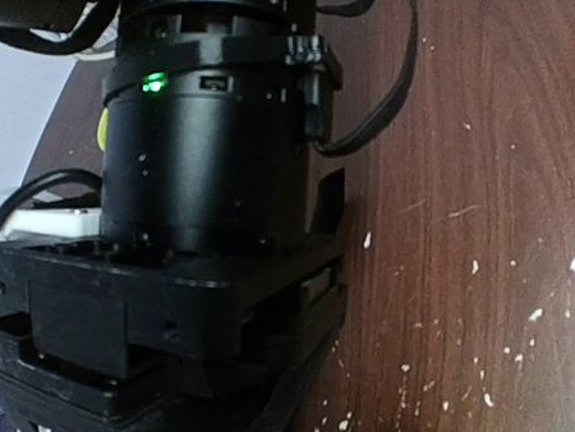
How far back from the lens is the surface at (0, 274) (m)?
It's 0.077 meters away.
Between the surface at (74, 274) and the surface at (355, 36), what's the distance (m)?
They're about 0.315 meters apart.
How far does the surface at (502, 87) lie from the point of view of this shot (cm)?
Looks like 24.4 centimeters.
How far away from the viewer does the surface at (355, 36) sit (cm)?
Roughly 32.7 centimeters from the viewpoint.
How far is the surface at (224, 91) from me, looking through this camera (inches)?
Around 3.5 inches.
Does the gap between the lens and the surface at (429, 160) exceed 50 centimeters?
No
